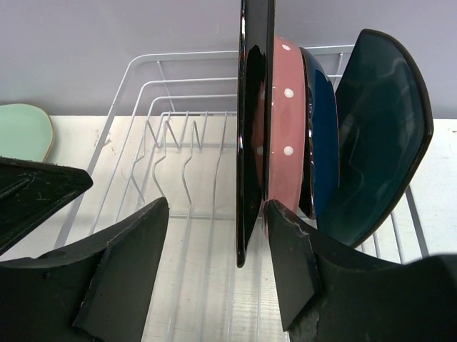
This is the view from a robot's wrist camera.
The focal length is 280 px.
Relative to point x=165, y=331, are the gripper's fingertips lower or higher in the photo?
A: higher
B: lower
A

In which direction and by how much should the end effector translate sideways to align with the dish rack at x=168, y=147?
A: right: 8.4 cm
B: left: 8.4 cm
B

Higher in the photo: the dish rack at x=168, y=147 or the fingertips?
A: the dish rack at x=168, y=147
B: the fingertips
A

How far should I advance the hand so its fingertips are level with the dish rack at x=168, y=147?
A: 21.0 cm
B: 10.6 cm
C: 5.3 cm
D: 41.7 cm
A

